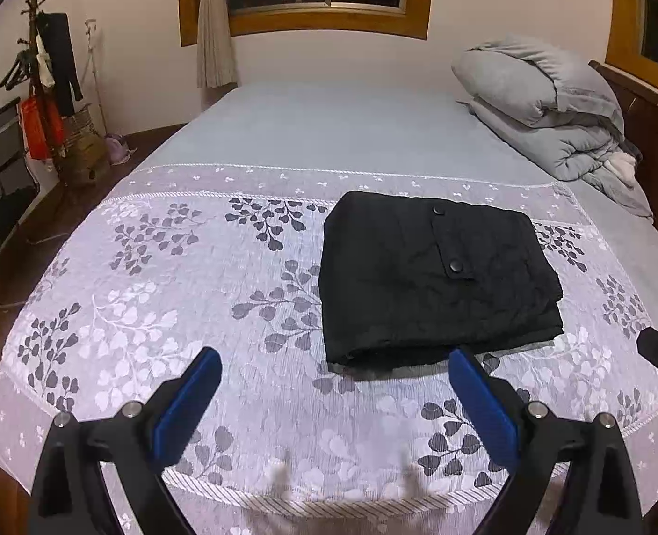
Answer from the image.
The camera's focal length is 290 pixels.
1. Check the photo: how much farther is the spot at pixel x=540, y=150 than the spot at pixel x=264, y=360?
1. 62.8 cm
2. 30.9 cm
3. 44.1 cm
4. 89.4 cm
3
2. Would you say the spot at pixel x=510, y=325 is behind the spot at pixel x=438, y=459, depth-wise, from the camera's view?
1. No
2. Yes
2
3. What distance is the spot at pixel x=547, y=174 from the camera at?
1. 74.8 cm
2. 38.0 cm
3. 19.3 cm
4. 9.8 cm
1
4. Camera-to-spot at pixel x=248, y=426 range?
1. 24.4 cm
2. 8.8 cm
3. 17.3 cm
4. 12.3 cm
1
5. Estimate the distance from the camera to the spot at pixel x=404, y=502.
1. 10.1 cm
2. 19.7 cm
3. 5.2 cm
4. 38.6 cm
2
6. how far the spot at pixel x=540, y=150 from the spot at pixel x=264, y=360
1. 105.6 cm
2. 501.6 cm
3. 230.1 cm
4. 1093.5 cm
1
